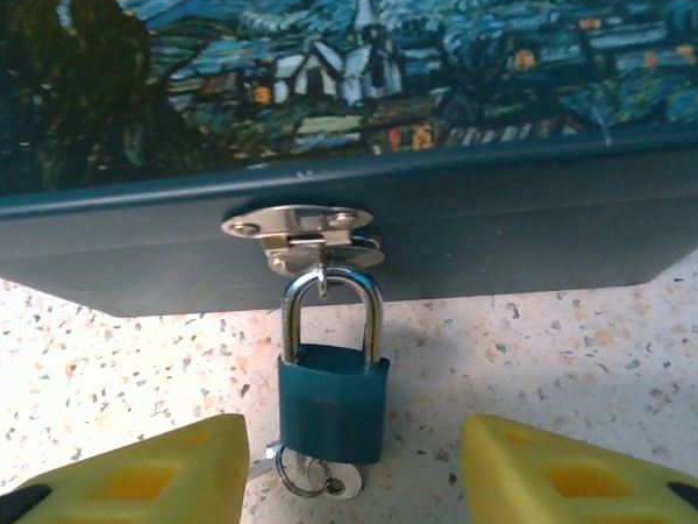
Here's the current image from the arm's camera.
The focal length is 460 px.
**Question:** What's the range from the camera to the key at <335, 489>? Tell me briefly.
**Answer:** It's roughly 11.5 cm from the lens.

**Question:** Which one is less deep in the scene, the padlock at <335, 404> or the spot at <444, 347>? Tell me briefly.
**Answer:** The padlock at <335, 404>.

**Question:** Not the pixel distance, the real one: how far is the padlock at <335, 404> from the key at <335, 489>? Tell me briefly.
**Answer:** Somewhere around 3.7 cm.

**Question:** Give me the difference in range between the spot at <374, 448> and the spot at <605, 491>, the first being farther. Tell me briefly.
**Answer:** It's 2.7 cm deeper.

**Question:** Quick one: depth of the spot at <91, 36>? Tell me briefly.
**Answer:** Its depth is about 7.5 cm.

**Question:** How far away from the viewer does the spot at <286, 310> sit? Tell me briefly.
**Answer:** 9.2 cm.

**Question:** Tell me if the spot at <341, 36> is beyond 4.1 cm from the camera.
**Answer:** yes

